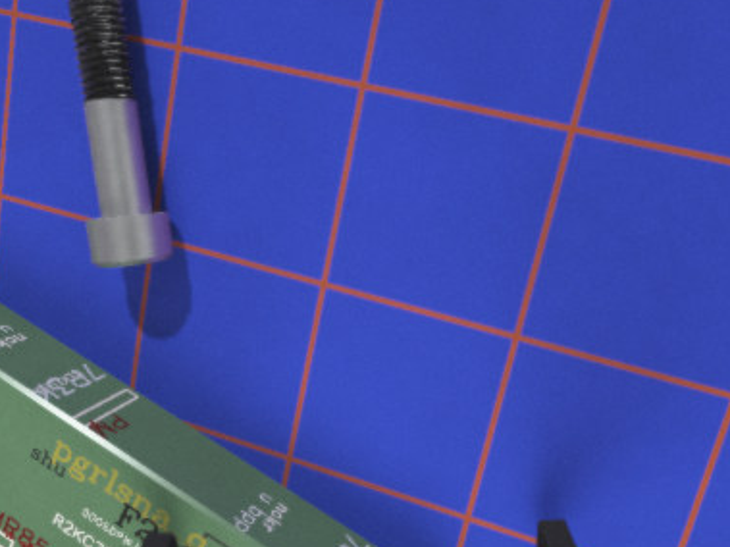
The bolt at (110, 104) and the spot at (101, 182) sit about 15mm from each other.
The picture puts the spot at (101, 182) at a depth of 129mm.
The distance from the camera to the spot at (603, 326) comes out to 120mm.
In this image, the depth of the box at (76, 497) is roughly 133mm.
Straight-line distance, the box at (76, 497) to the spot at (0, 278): 55mm.
